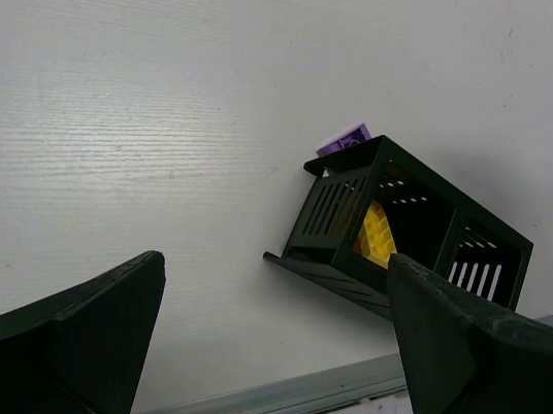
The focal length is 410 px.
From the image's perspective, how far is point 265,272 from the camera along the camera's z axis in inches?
15.48

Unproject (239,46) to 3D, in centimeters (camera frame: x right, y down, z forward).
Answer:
(-3.6, -15.7, 40.0)

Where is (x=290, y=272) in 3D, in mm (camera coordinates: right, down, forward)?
(14, 65, 403)

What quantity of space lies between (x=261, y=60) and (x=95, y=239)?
231 mm

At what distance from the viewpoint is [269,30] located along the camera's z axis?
1.357 ft

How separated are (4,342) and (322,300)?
1.201 feet

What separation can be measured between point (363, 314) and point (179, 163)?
0.816ft

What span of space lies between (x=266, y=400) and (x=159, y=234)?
0.620 feet

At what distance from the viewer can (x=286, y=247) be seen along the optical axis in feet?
1.293

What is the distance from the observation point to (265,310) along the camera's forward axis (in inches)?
15.37

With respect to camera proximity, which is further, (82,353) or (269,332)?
(269,332)

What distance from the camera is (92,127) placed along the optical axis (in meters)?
0.342

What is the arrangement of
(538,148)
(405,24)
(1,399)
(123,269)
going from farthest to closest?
(538,148) > (405,24) > (123,269) > (1,399)

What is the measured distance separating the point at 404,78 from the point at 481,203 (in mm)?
191

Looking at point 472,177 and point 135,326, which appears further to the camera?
point 472,177

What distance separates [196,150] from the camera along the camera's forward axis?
375 millimetres

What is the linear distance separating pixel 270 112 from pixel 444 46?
0.870ft

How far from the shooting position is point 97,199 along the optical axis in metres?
0.340

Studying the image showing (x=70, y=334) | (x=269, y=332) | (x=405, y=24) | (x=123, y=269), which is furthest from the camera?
(x=405, y=24)

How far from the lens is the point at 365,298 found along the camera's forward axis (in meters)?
0.354

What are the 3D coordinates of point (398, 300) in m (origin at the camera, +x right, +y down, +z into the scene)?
(0.040, 0.031, 0.132)

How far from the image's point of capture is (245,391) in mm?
377

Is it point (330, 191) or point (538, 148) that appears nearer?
point (330, 191)
